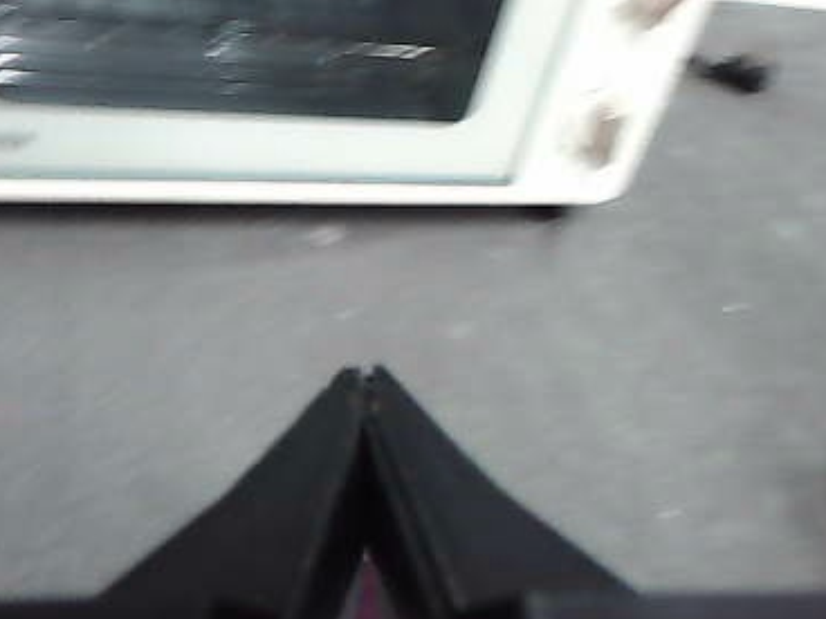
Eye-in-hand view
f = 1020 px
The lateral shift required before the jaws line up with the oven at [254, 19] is five centimetres to the left.
